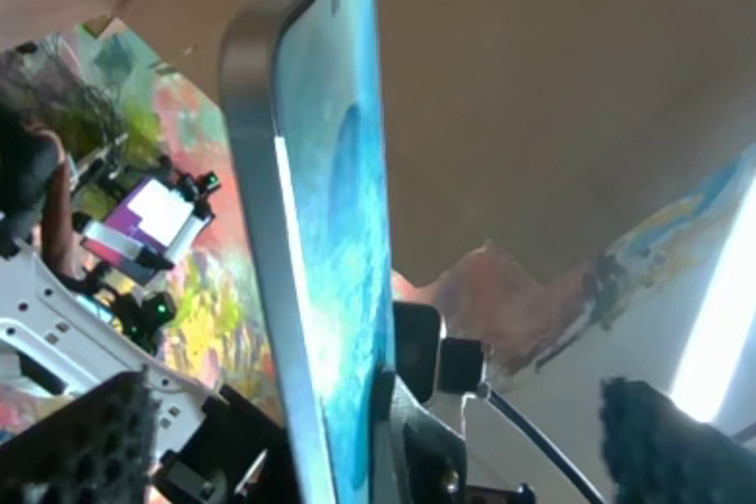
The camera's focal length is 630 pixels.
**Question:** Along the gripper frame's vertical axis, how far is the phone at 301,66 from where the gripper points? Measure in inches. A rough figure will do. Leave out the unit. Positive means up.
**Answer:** 2

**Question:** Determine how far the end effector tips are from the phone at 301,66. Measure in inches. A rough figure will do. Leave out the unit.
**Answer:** 2

